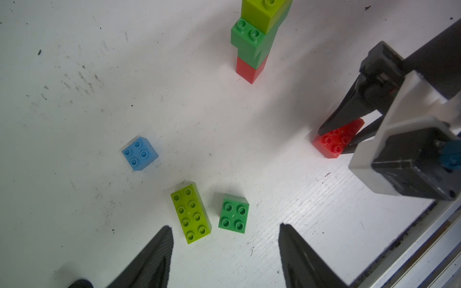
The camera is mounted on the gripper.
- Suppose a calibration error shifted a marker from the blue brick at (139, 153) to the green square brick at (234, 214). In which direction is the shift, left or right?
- Right.
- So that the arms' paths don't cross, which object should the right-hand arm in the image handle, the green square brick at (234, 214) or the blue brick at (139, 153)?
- The green square brick.
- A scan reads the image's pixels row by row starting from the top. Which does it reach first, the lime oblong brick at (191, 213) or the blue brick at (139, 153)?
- The blue brick.
